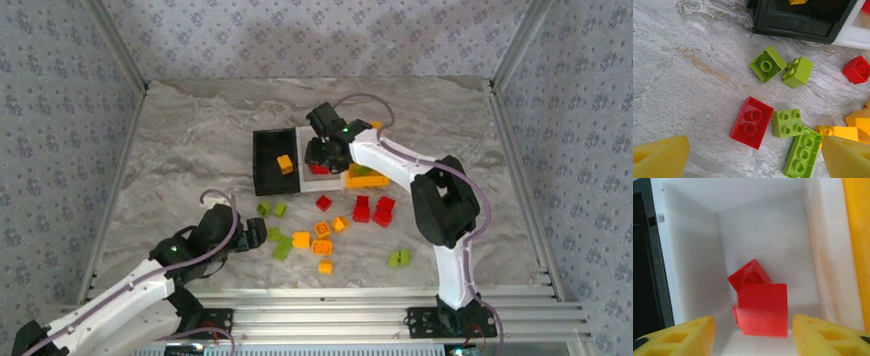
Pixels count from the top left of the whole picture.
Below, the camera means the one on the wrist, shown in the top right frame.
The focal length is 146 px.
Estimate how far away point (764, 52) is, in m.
0.17
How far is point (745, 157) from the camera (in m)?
0.17
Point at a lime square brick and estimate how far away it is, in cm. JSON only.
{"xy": [787, 122], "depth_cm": 17.2}
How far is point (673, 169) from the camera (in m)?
0.08
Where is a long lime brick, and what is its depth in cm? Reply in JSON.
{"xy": [802, 151], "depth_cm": 18.3}
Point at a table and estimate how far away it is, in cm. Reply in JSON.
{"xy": [688, 81], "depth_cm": 16.5}
